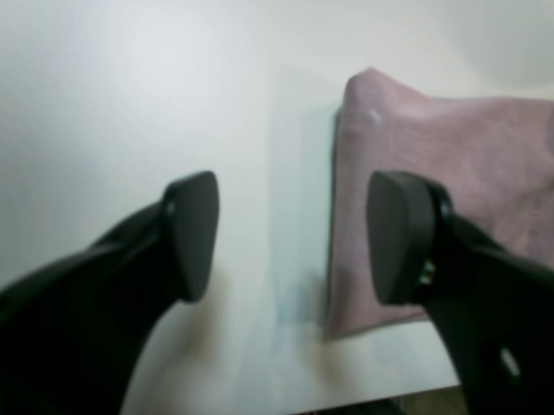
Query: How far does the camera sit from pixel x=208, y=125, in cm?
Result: 17.1 cm.
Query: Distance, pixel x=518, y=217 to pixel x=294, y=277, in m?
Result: 0.164 m.
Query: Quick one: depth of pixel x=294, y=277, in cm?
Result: 18.0 cm.
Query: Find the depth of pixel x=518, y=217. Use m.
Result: 0.207 m.
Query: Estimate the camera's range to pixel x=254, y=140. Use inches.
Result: 7.0 in.
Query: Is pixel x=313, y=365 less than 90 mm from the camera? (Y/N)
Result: N.
